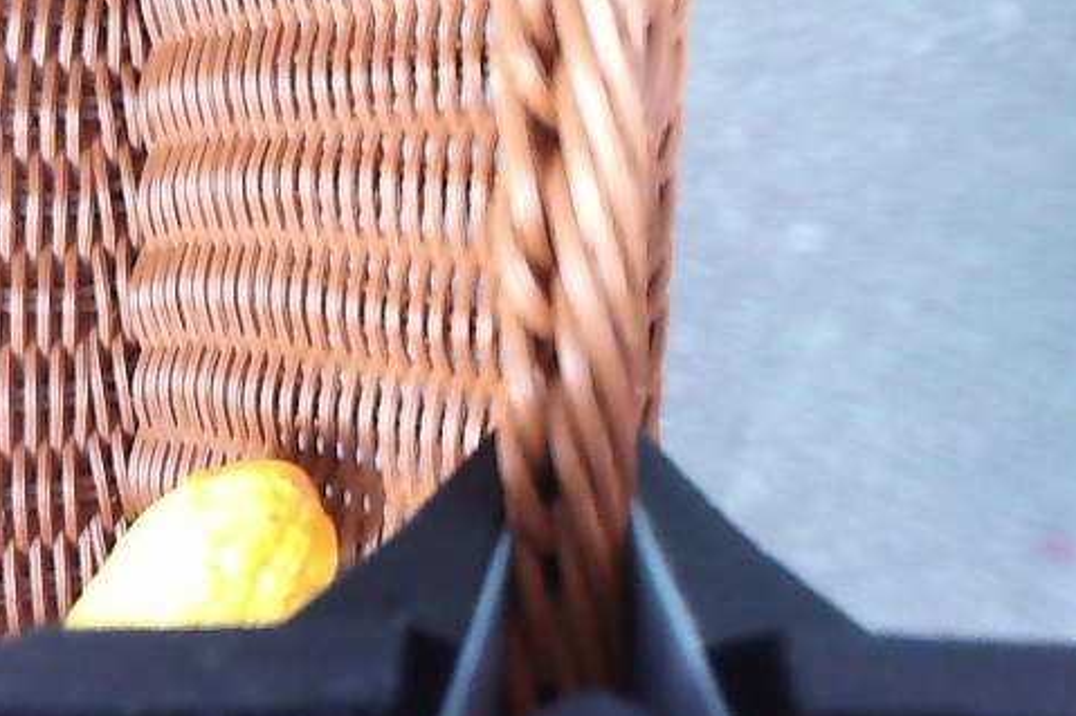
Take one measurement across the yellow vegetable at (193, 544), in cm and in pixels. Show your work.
Physical size ≈ 3.7 cm
Endpoints: (115, 547), (335, 539)
Size in the image = √((335 − 115)² + (547 − 539)²) = 220 px
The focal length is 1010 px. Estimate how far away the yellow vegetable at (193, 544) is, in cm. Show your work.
Depth = focal length × physical size / size in the image = 1010 × 3.7 / 220 = 17.0 cm
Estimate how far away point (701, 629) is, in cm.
8.1
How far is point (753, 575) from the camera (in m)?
0.089
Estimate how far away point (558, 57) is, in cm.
9.7
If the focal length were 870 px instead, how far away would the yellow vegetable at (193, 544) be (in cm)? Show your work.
Depth = focal length × physical size / size in the image = 870 × 3.7 / 220 = 14.6 cm
